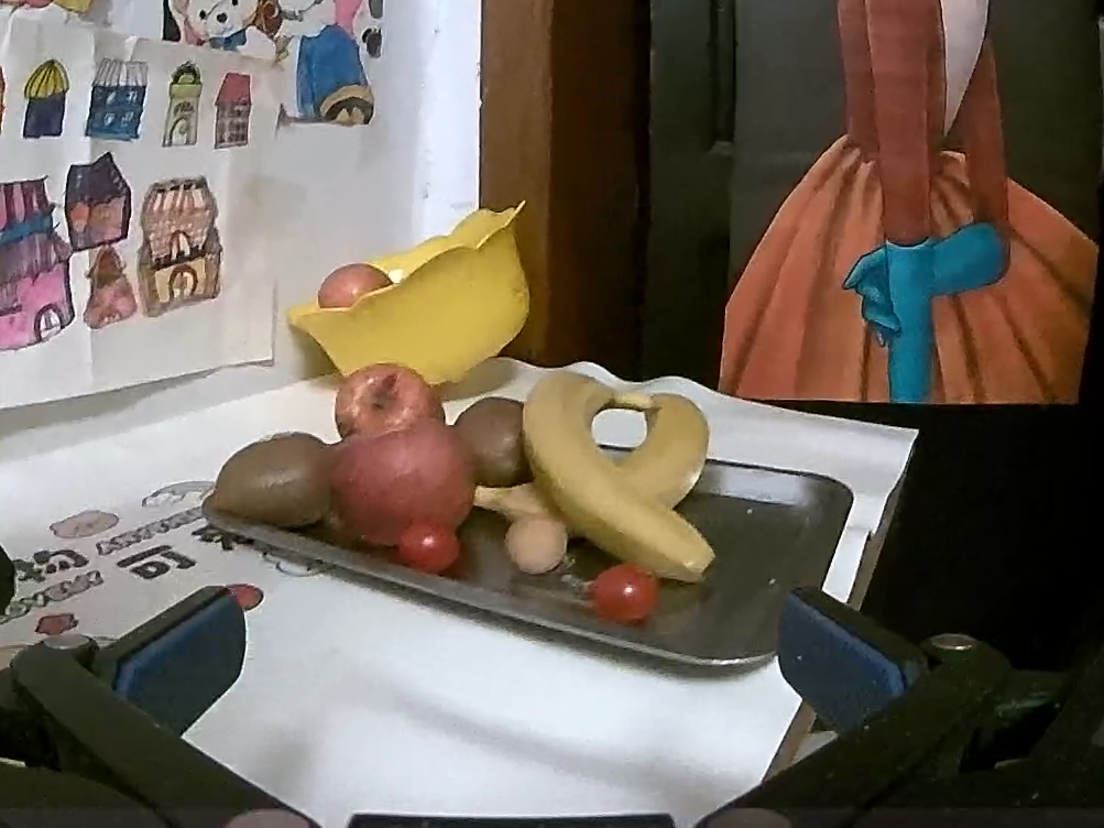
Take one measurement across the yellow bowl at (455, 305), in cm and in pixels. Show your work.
Physical span ~ 16.6 cm
Edges: (331, 359), (522, 269)
Apparent span = sqrt((522 - 331)**2 + (359 - 269)**2) = 211 px
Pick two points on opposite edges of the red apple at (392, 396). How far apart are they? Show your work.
Physical span ~ 6.0 cm
Edges: (335, 406), (432, 390)
Apparent span = sqrt((432 - 335)**2 + (406 - 390)**2) = 98 px
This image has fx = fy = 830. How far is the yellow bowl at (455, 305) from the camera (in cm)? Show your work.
Depth = focal length * physical span / apparent span = 830 * 16.6 / 211 = 65.3 cm
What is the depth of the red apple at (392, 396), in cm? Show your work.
Depth = focal length * physical span / apparent span = 830 * 6.0 / 98 = 50.8 cm
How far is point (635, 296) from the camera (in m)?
0.992
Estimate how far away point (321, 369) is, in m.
0.744
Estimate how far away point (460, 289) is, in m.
0.600
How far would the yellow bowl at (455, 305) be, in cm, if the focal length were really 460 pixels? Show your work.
Depth = focal length * physical span / apparent span = 460 * 16.6 / 211 = 36.2 cm
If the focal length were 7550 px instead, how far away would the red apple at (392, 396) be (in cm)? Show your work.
Depth = focal length * physical span / apparent span = 7550 * 6.0 / 98 = 462.2 cm
